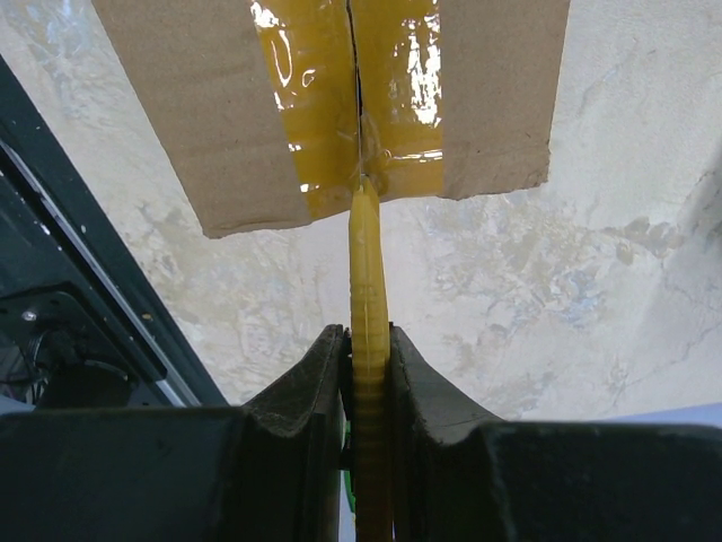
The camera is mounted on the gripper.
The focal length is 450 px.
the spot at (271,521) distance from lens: 5.0cm
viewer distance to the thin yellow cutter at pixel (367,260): 10.9cm
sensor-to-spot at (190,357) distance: 40.3cm
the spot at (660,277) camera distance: 37.5cm
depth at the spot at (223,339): 38.4cm
